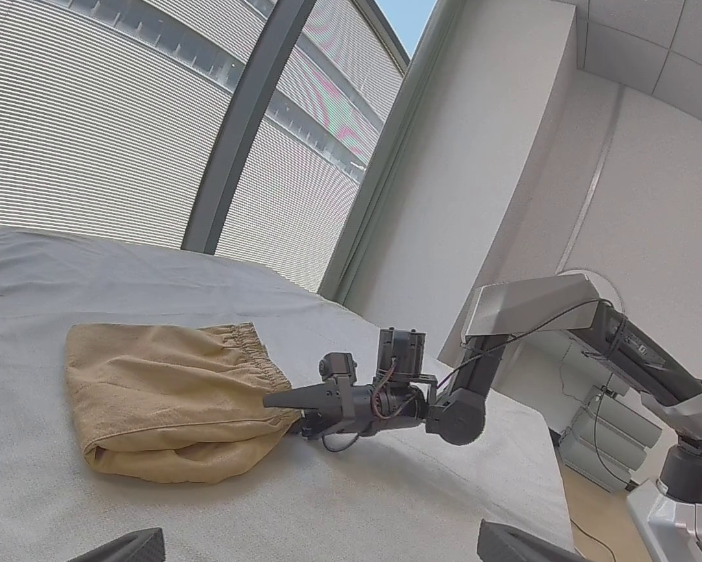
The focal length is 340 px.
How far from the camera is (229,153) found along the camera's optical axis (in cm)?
140.0

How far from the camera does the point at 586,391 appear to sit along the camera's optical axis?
221.8cm

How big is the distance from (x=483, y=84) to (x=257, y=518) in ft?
8.459

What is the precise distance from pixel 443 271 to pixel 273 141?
1.231 meters

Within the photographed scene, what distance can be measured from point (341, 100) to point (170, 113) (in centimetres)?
97.3

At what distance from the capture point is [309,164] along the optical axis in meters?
1.810

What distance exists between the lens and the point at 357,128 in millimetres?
2029

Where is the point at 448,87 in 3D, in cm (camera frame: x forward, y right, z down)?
(216.3, 65.8, -131.3)

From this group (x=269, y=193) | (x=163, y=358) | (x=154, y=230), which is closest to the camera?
(x=163, y=358)

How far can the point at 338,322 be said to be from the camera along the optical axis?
3.559 feet

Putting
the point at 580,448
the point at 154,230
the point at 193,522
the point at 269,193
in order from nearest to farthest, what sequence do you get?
the point at 193,522, the point at 154,230, the point at 269,193, the point at 580,448

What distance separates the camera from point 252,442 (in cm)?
28.3

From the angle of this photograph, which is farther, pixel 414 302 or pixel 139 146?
pixel 414 302

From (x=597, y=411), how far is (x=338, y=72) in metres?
2.591

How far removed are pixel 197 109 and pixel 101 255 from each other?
0.822m

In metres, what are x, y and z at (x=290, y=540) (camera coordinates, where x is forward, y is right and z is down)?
(0.212, -0.045, 0.204)

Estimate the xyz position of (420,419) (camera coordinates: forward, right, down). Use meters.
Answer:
(0.387, 0.088, 0.166)

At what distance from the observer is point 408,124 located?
2169 mm

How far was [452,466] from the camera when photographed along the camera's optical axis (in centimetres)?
44.0

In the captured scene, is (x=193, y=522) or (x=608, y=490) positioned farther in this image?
(x=608, y=490)

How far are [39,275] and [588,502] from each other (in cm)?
264.2

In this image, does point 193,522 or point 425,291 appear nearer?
point 193,522

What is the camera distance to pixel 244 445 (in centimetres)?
27.4
